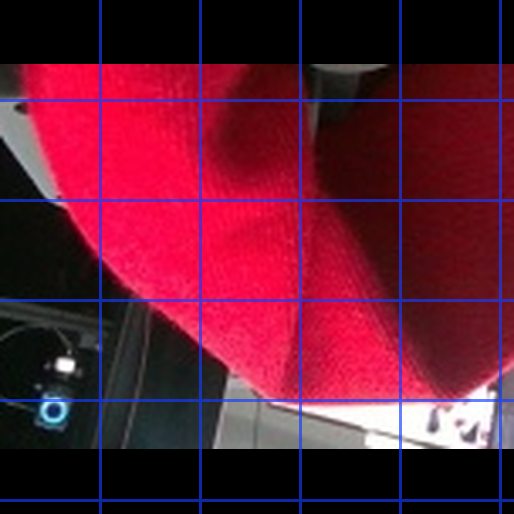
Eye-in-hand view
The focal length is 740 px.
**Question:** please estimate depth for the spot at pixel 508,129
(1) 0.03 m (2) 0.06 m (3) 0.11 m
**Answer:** 3

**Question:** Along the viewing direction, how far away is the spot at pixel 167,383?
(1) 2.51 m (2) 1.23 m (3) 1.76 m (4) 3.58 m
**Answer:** 3

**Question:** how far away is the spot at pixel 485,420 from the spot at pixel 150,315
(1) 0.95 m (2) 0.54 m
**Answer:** 1

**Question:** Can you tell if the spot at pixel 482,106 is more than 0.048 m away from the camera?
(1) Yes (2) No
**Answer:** 1

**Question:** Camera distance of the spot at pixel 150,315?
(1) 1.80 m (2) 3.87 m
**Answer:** 1

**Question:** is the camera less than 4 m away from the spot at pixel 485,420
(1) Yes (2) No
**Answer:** 1

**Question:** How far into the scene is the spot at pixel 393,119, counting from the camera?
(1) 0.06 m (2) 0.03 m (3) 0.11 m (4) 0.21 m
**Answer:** 3

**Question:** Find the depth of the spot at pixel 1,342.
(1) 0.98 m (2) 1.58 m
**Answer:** 2

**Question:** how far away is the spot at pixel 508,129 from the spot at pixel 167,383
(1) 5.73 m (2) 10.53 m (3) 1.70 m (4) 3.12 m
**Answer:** 3

